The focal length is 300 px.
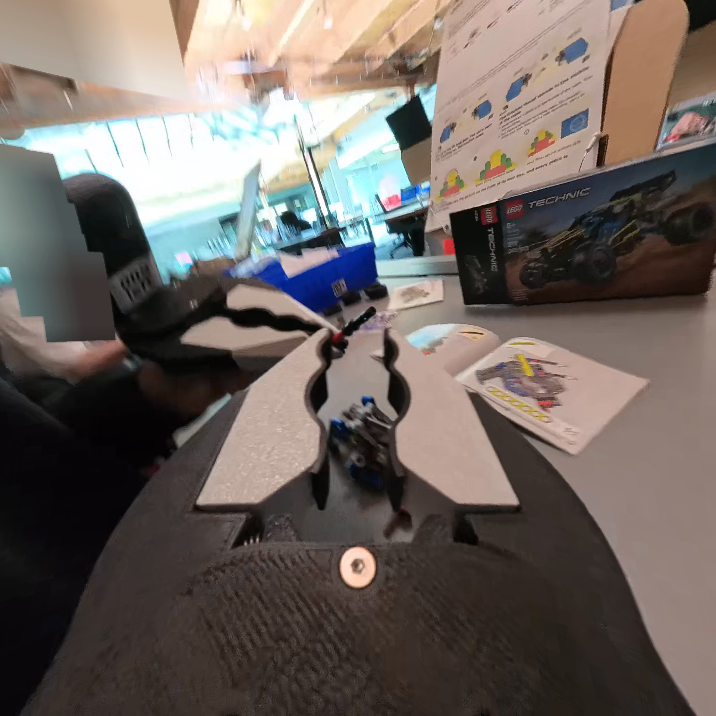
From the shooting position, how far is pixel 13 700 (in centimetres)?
12.8

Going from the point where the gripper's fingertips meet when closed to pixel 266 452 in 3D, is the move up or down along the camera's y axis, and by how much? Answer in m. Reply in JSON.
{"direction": "down", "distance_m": 0.038}

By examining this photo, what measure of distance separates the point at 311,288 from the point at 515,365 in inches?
19.71

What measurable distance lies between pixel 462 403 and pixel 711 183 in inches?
15.27

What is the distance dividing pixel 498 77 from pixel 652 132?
26.8 cm

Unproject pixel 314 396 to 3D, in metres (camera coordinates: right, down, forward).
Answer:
(-0.014, 0.013, 0.098)

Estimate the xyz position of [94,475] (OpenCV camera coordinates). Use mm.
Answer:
(-209, 93, 239)

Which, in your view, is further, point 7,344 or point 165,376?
point 7,344

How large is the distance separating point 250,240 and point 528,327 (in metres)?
1.372

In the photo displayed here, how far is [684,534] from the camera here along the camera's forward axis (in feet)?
0.485

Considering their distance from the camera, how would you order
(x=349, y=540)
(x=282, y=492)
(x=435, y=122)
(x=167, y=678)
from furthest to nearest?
(x=435, y=122) > (x=349, y=540) > (x=282, y=492) > (x=167, y=678)

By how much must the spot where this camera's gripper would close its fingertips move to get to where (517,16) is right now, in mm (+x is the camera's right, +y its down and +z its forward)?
(249, -519, 316)

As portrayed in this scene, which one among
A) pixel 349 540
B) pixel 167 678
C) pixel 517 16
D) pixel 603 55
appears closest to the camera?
pixel 167 678

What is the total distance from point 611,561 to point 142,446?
1.149 feet

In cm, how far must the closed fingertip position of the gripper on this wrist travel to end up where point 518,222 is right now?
33.5

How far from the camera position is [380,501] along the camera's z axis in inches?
8.43

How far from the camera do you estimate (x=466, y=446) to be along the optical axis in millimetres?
75

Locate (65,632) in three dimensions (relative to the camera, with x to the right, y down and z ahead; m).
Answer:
(-0.152, 0.143, 0.156)

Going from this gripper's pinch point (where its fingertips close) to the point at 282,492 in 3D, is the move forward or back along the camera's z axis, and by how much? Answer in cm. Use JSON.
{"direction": "back", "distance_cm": 8.7}

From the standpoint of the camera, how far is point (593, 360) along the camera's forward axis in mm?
266

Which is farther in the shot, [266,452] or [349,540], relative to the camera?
[349,540]

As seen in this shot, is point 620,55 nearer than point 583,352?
No

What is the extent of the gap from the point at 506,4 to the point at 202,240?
5371mm

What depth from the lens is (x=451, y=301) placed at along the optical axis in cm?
51.5

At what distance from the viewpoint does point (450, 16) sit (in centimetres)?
58.2

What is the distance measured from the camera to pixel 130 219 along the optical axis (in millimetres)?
188

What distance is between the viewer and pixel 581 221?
0.339m
